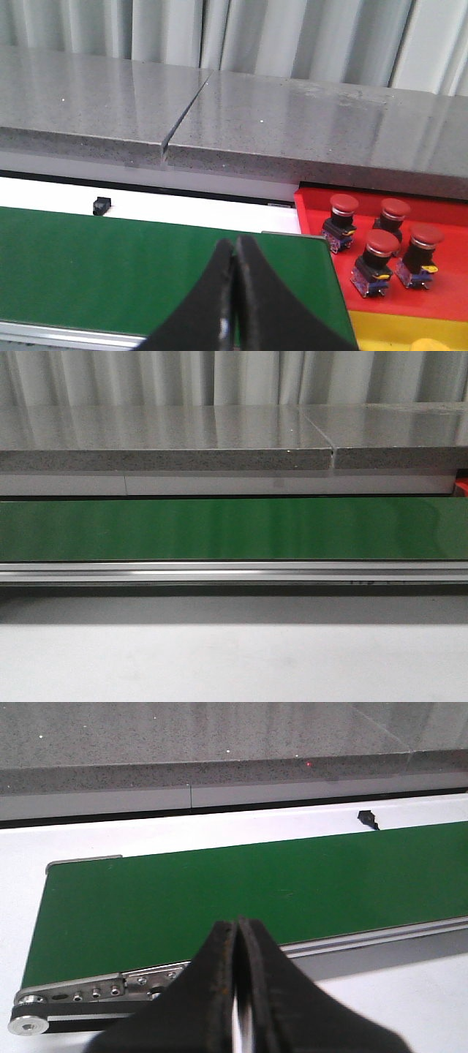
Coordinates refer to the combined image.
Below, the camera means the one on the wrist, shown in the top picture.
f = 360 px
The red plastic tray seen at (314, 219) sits 57 centimetres from the camera.
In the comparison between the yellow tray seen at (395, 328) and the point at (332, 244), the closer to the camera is the yellow tray seen at (395, 328).
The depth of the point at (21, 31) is 108 centimetres.
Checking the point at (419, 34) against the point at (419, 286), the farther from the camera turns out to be the point at (419, 34).
